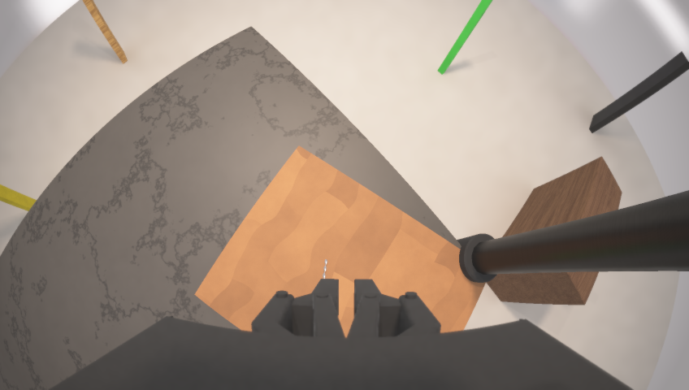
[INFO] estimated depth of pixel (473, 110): 173.8cm
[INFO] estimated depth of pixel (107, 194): 38.8cm
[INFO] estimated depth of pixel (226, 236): 40.7cm
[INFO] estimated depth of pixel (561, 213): 107.4cm
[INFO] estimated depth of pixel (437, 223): 46.3cm
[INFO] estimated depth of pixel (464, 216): 149.7cm
